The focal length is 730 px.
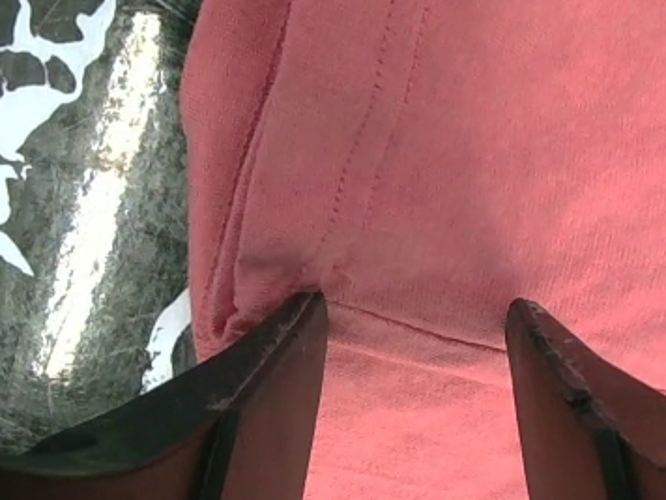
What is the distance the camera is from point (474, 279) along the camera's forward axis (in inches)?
5.77

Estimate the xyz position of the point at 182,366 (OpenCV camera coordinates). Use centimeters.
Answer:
(-3.1, 2.4, 16.0)

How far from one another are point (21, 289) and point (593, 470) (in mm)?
117

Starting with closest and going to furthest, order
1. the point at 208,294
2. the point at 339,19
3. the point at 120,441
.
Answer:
the point at 120,441
the point at 339,19
the point at 208,294

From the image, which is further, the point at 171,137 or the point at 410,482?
the point at 410,482

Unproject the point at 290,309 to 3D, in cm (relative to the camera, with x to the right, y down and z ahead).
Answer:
(-0.7, 1.1, 13.2)

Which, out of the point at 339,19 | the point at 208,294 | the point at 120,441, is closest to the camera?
the point at 120,441

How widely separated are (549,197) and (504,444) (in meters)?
0.06

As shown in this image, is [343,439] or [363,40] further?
[343,439]

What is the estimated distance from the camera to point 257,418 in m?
0.10

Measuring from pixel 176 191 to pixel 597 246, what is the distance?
8.5cm

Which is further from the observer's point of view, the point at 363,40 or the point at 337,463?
the point at 337,463

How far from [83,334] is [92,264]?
0.02 m

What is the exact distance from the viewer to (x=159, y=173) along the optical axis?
0.14 m

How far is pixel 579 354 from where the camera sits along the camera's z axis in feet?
0.35

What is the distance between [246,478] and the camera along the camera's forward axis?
9.4 centimetres

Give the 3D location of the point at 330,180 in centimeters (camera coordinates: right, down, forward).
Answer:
(0.0, -1.3, 13.7)

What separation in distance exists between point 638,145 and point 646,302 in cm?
3.4

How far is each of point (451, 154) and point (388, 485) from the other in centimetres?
7.9

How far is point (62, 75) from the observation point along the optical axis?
13.6cm

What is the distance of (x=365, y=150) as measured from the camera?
136 millimetres

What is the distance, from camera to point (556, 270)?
146 millimetres

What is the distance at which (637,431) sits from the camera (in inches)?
3.07
